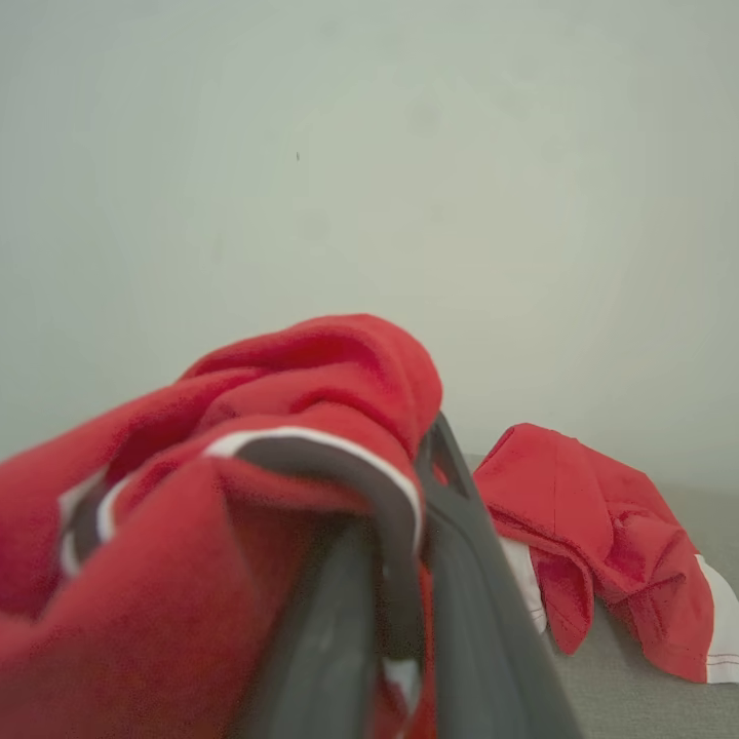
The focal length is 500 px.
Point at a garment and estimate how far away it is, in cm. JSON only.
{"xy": [576, 504], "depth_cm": 33.2}
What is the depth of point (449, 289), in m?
0.602
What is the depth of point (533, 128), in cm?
52.5
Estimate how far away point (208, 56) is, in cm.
51.4
